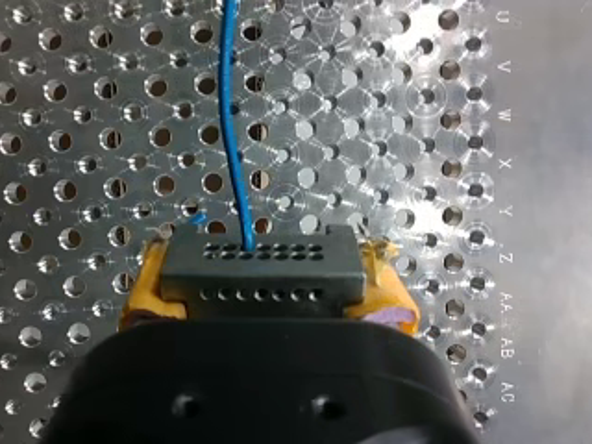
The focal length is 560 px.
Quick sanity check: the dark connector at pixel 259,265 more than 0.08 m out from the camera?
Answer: yes
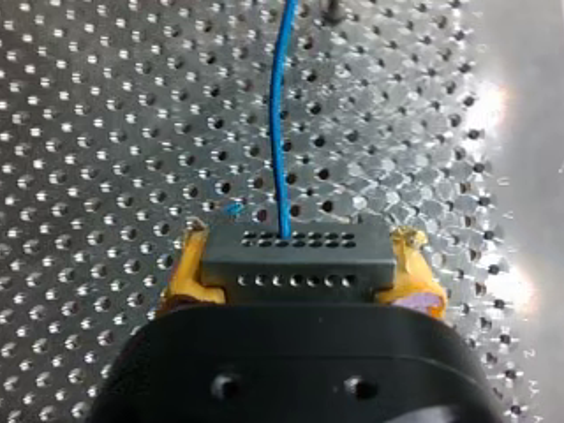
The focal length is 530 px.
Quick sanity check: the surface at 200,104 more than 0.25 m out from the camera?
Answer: yes
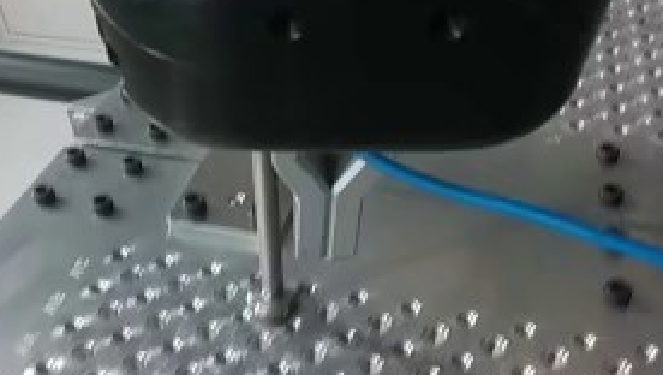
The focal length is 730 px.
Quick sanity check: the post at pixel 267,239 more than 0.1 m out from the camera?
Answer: yes
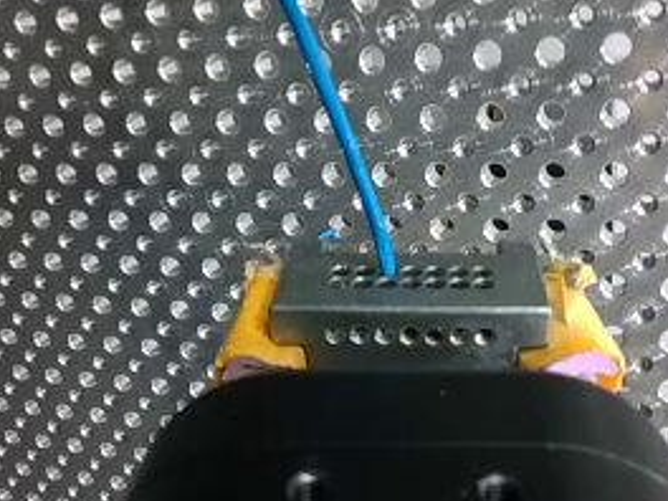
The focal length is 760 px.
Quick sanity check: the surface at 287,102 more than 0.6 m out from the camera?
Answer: no
